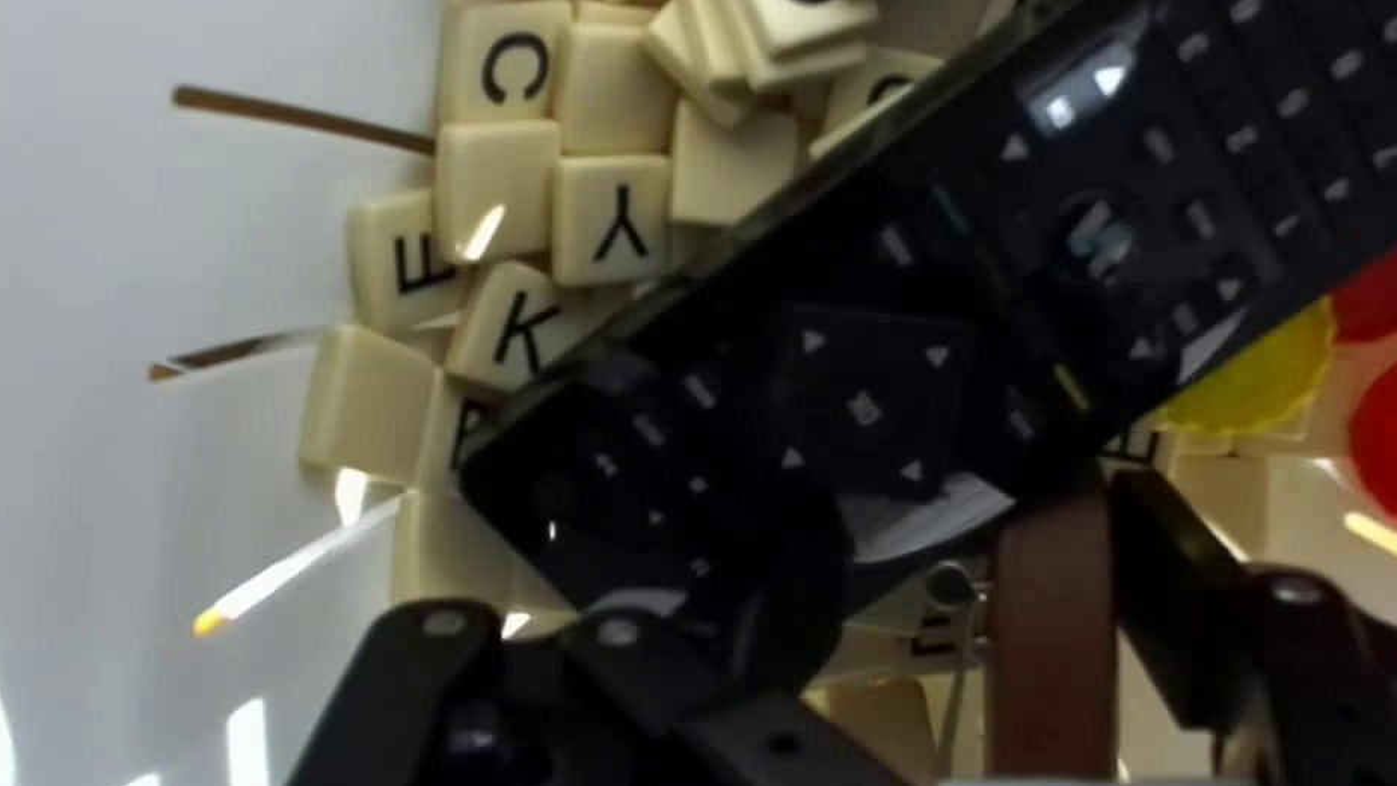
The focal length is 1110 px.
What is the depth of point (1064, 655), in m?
0.147
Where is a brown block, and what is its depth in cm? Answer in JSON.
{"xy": [1056, 653], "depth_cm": 14.8}
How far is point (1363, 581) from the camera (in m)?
0.188
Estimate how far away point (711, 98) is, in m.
0.157
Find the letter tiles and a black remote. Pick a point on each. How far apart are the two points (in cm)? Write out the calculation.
Letter tiles: pixel (614, 71), depth ≈ 15.7 cm
Black remote: pixel (1043, 216), depth ≈ 14.0 cm
Offset across the image ≈ 6.1 cm
Depth offset = 15.7 - 14.0 = 1.7 cm
Straight-line distance = sqrt(offset across the image^2 + depth offset^2) = sqrt(6.1^2 + 1.7^2) = 6.3 cm
